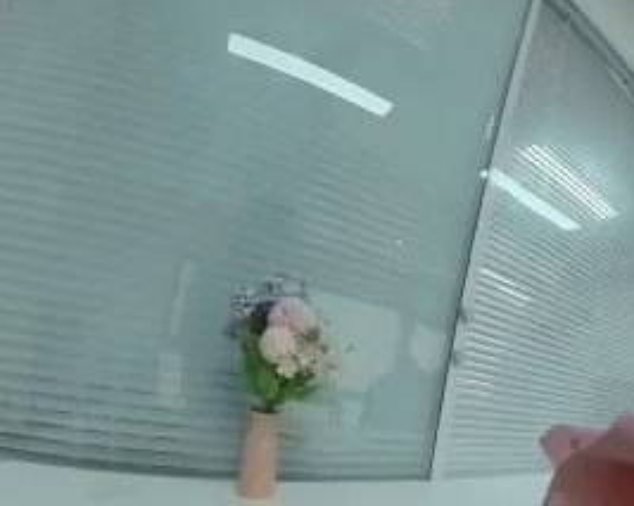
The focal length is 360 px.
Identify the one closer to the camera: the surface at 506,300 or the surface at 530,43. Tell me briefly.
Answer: Going with the surface at 506,300.
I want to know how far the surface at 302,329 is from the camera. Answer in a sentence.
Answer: It's 487 millimeters away.
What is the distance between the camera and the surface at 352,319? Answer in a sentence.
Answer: I'd estimate 669 millimeters.
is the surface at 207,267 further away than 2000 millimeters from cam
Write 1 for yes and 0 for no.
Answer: 0
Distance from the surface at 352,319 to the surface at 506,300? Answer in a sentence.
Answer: I'd say 376 millimeters.
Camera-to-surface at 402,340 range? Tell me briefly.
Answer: Depth: 683 millimeters.
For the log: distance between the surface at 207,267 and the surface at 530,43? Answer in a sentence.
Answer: I'd say 1013 millimeters.
